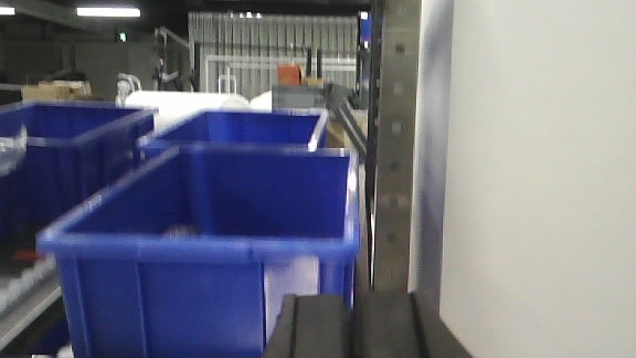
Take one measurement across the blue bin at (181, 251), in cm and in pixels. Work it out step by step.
True size ≈ 33.2 cm
Edges: (40, 249), (355, 254)
Size in pixels = √((355 − 40)² + (254 − 249)²) = 315 px
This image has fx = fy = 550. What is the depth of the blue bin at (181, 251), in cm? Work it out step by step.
Depth = focal length × true size ÷ size in pixels = 550 × 33.2 ÷ 315 = 58.0 cm
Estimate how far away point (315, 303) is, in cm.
10.8
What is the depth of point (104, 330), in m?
0.622
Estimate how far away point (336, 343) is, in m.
0.094
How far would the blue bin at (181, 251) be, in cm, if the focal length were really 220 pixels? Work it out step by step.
Depth = focal length × true size ÷ size in pixels = 220 × 33.2 ÷ 315 = 23.2 cm
